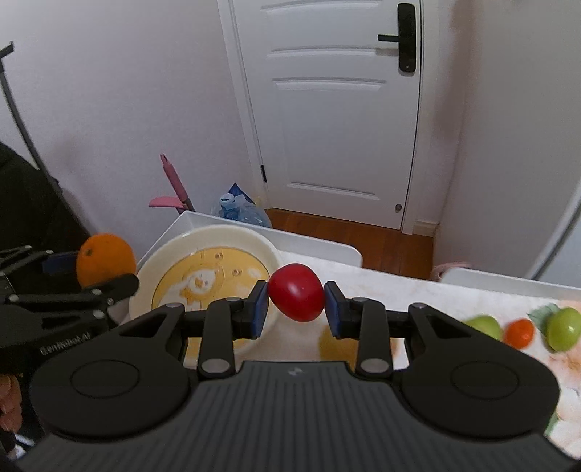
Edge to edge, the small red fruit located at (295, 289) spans 32 mm.
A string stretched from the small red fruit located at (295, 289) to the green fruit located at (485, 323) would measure 217 mm.
